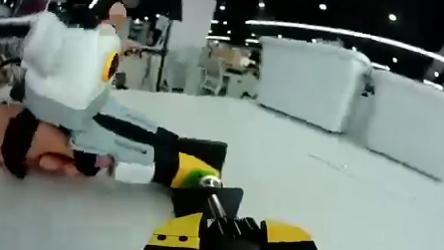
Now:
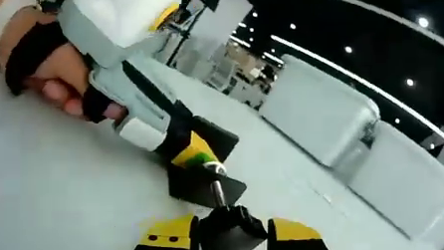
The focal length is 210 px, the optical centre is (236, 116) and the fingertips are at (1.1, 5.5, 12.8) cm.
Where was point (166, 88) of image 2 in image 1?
[144, 121]
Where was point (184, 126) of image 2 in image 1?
[170, 152]
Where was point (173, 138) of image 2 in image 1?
[163, 167]
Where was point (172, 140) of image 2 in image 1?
[163, 169]
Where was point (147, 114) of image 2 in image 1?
[131, 154]
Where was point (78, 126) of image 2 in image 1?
[81, 183]
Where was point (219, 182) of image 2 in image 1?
[215, 195]
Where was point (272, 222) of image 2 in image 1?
[264, 224]
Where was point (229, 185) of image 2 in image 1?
[225, 195]
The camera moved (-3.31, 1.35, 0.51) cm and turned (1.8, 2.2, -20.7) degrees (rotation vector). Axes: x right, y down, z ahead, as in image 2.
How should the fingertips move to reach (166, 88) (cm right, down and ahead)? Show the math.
Same point in image 1: (144, 121)
Lens distortion: too large to triangulate
Depth by eye ≈ 18.5 cm
Right of the camera ≈ -6.4 cm
Down from the camera ≈ -2.6 cm
From the fingertips = (right, down, depth) − fingertips = (-6.4, -2.6, 18.5) − (1.1, 5.5, 12.8) = (-7.5, -8.1, 5.7) cm
Would closing now pinch that exact spot? no
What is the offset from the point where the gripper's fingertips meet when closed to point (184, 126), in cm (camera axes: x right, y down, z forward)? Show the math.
Same point in image 1: (170, 152)
Lens distortion: too large to triangulate
Depth by eye ≈ 16.6 cm
Right of the camera = (x − centre x) × depth ÷ focal length = (184 − 236) × 16.6 ÷ 210 = -4.1 cm
Down from the camera = (y − centre y) × depth ÷ focal length = (126 − 116) × 16.6 ÷ 210 = 0.8 cm
From the fingertips = (right, down, depth) − fingertips = (-4.1, 0.8, 16.6) − (1.1, 5.5, 12.8) = (-5.2, -4.7, 3.8) cm
Would closing now pinch that exact spot? no
